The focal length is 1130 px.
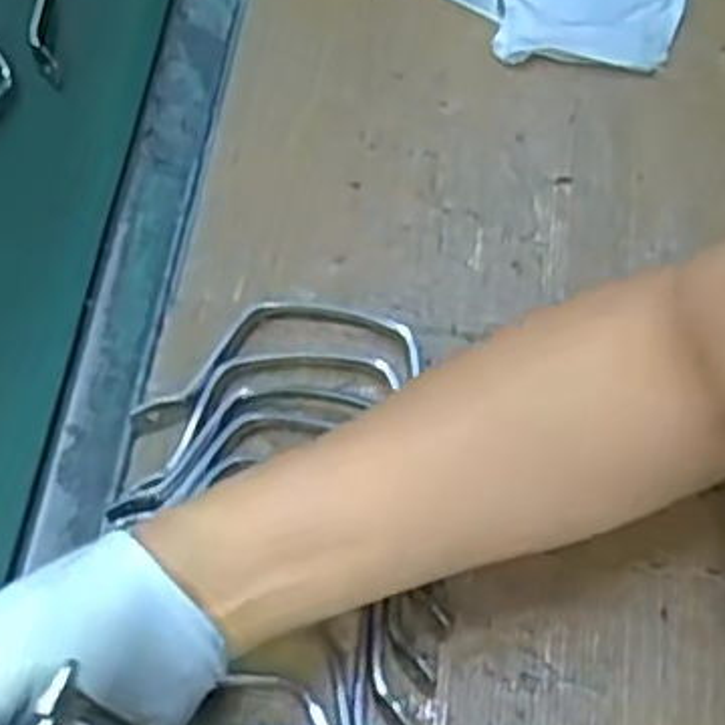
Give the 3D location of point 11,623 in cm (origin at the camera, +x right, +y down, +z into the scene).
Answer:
(-11.0, 8.2, 36.0)

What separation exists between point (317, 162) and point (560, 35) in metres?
0.14

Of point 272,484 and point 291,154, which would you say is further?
point 291,154

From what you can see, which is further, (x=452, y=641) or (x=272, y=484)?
(x=452, y=641)

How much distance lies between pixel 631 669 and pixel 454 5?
370mm

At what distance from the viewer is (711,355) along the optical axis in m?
0.37

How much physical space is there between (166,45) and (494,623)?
360 millimetres

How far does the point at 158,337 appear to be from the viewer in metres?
0.53

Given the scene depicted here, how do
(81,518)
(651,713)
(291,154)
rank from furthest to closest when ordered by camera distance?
(291,154) > (81,518) > (651,713)

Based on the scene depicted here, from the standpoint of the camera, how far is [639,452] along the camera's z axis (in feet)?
1.29

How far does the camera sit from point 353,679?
445 millimetres

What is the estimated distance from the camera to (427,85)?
1.957 ft

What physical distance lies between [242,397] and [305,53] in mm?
214

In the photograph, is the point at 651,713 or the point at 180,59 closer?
the point at 651,713

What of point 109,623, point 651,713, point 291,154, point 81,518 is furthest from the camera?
point 291,154

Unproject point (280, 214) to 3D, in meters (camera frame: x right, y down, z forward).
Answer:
(-0.040, -0.073, 0.563)

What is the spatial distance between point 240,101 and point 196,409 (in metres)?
0.18

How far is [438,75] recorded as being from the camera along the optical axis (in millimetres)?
600

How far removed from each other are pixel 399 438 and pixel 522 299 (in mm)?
166

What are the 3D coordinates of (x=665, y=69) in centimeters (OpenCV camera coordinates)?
(15.7, -15.2, 58.3)

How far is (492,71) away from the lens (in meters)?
0.60

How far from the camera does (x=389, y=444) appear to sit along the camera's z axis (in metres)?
0.39

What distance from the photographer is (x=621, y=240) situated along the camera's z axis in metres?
0.54
